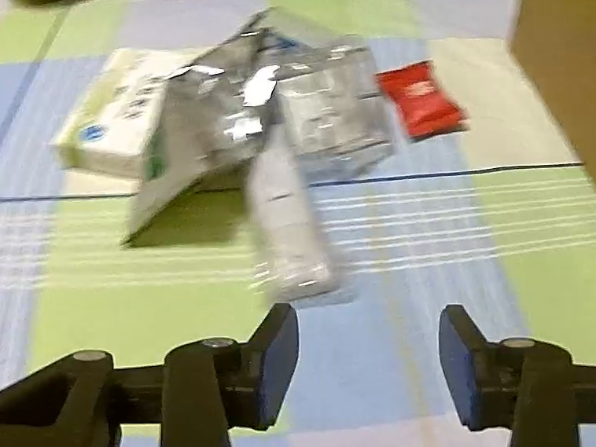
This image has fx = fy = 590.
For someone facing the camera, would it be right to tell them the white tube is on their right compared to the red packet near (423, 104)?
yes

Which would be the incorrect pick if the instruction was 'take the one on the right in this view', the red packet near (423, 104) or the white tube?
the white tube

